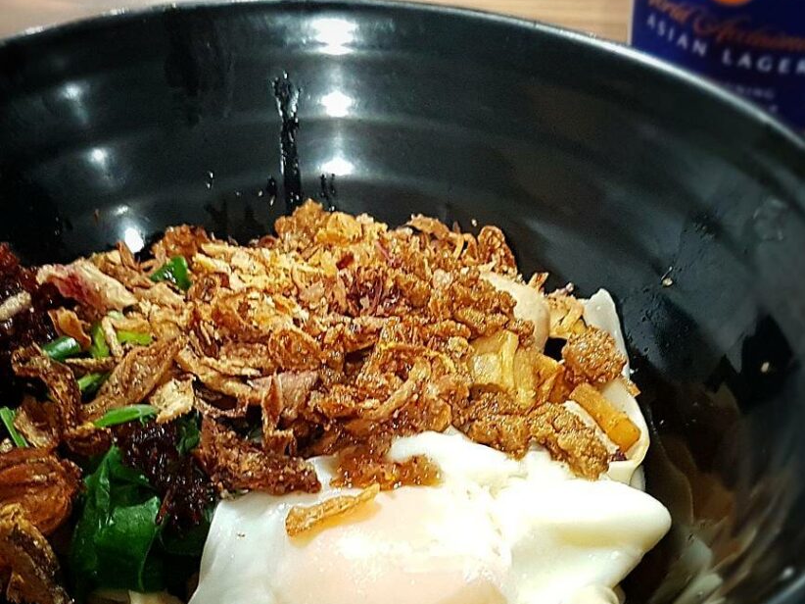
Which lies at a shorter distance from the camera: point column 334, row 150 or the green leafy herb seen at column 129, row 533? the green leafy herb seen at column 129, row 533
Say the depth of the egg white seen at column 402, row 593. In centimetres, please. Its depth is about 23.9 centimetres.
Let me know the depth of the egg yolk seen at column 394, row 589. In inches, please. About 9.4 inches from the camera.
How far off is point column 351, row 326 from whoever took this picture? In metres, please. Estimated at 0.262 metres.
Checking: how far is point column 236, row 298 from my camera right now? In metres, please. Roughly 0.263 metres from the viewpoint.
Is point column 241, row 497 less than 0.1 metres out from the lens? Nope
